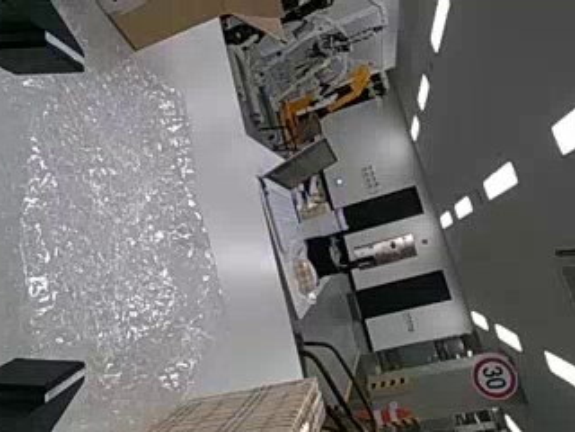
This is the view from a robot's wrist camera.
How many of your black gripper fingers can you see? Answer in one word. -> Two
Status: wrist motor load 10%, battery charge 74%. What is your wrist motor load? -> My wrist motor load is 10%.
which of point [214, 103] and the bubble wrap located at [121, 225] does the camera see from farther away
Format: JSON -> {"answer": "point [214, 103]"}
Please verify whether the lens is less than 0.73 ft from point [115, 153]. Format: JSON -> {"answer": false}
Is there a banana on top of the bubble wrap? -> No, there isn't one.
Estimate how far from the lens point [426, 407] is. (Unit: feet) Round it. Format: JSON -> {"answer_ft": 23}
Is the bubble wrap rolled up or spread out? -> Spread out flat
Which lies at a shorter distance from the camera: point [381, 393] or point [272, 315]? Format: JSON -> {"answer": "point [272, 315]"}
